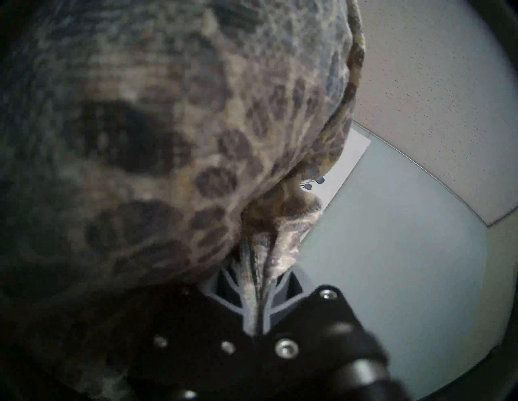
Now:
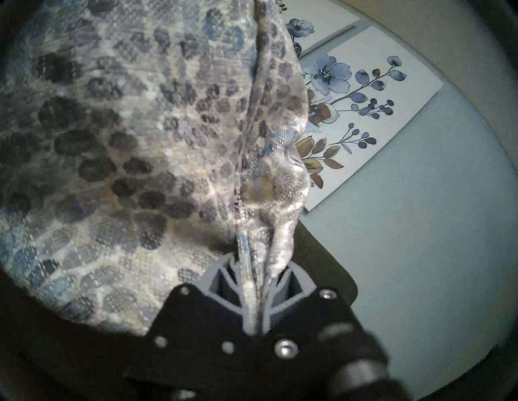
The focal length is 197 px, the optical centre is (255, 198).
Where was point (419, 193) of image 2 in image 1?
[365, 256]
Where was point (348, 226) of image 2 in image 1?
hidden
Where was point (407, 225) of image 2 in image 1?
[359, 293]
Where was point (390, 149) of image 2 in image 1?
[327, 217]
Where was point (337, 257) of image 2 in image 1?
hidden
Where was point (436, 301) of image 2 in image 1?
[407, 360]
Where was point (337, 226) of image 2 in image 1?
hidden
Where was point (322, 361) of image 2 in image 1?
on the gripper
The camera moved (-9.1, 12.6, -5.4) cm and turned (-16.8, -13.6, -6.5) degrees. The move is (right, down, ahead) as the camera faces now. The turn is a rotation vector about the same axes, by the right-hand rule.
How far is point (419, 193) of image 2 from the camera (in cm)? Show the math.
Same point in image 1: (365, 256)
Lens distortion: too large to triangulate
Depth ≈ 87.3 cm
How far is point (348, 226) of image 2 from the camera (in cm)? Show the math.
Same point in image 1: hidden, so can't triangulate
Depth ≈ 88.5 cm
